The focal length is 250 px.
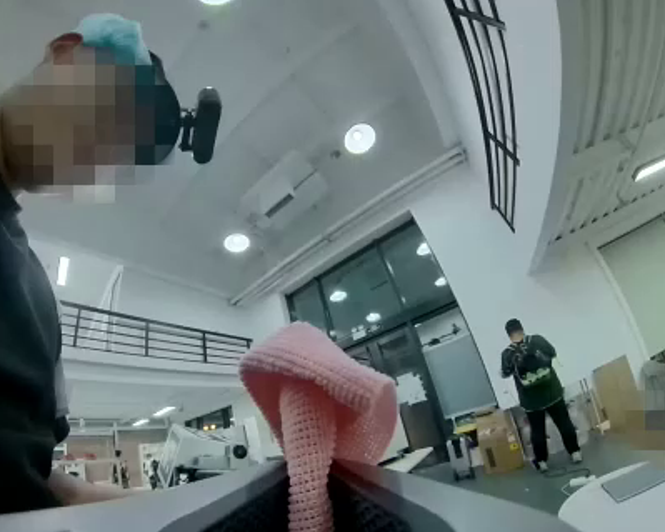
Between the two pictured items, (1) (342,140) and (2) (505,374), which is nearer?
(2) (505,374)

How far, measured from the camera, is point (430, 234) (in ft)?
15.11

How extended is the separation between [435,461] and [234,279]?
624.3 cm

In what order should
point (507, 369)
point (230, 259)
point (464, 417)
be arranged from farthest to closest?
1. point (230, 259)
2. point (464, 417)
3. point (507, 369)

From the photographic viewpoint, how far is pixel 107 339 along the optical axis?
313.7 centimetres

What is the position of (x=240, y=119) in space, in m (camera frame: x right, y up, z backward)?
(-1.530, 2.664, -4.236)

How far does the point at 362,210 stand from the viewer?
5036mm

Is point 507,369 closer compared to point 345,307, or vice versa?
point 507,369

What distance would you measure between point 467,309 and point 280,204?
11.346ft

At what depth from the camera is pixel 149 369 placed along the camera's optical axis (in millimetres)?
3379

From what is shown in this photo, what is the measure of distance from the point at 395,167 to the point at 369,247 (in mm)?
1728

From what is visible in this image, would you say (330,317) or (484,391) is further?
(330,317)

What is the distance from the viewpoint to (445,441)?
10.755 ft

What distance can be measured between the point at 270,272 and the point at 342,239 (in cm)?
173.9

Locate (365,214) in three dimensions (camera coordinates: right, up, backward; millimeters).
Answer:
(656, 1026, -5121)

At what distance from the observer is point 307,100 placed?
14.314ft

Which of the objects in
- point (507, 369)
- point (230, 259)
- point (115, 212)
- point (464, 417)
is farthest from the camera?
point (230, 259)

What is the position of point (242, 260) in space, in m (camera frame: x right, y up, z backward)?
(-2.326, 0.189, -6.420)

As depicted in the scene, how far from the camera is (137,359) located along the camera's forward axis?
3281 millimetres

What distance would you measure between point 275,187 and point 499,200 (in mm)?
3592

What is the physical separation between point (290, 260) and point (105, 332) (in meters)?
3.86

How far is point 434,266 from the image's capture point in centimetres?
464.3

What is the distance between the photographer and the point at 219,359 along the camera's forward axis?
484.2 centimetres
